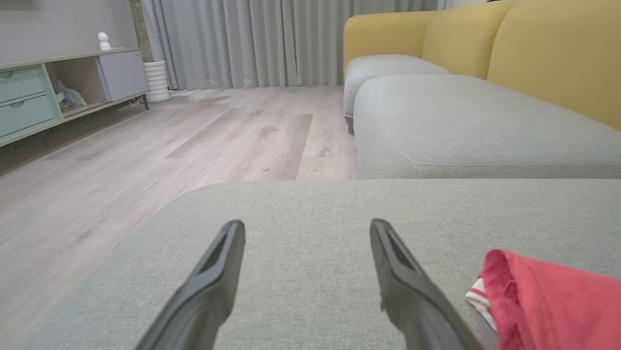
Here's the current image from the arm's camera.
<question>Is the garment at (603, 335) more remote from the camera than the spot at pixel (33, 316)? Write 1 for yes and 0 for no.</question>
<answer>0</answer>
<question>distance from camera to the spot at pixel (258, 78)?</question>
<answer>367 cm</answer>
<question>how about the spot at pixel (229, 45), is it farther than 500 cm from the camera
Write 1 for yes and 0 for no.</question>
<answer>0</answer>
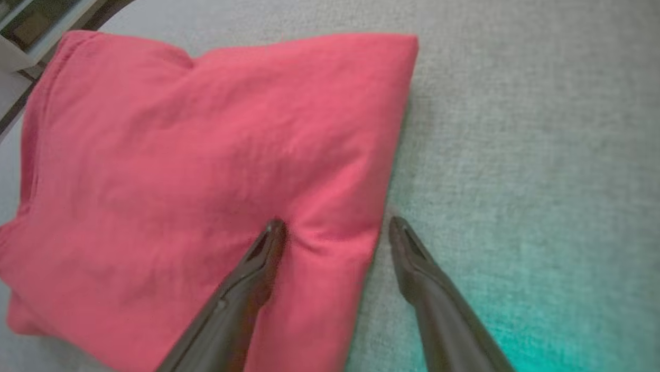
<question>distance from camera to the garment at (206, 153)?</question>
<answer>10 cm</answer>
<question>how about the spot at pixel (341, 219), is it farther than 5 cm from the camera
Write 1 for yes and 0 for no.</question>
<answer>1</answer>
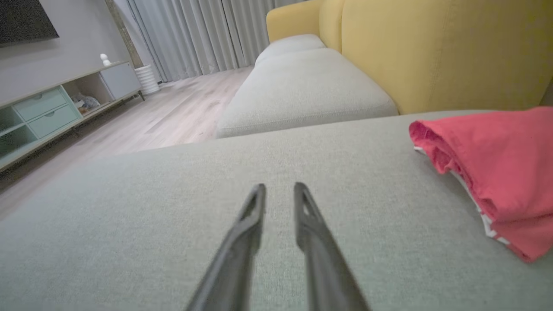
<question>distance from camera to the low cabinet at (52, 108)?</question>
<answer>168 cm</answer>
<question>how about the yellow backrest at (432, 52), is it farther than 33 cm from the camera
Write 1 for yes and 0 for no.</question>
<answer>1</answer>
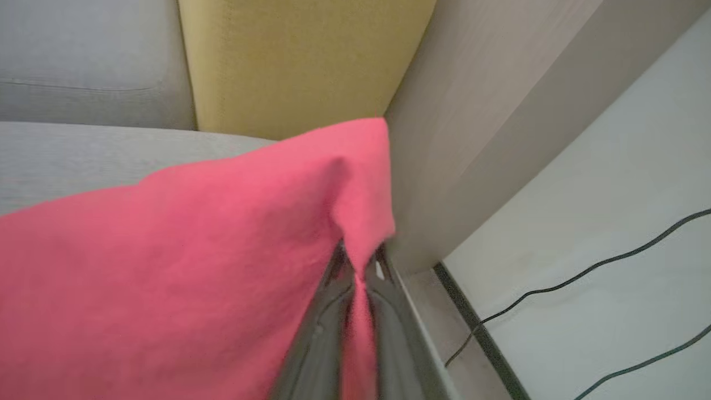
<question>distance from camera to the spot at pixel (101, 83)?</question>
<answer>38 cm</answer>
<question>how about the spot at pixel (409, 74), is it farther than 81 cm from the camera
Write 1 for yes and 0 for no.</question>
<answer>0</answer>
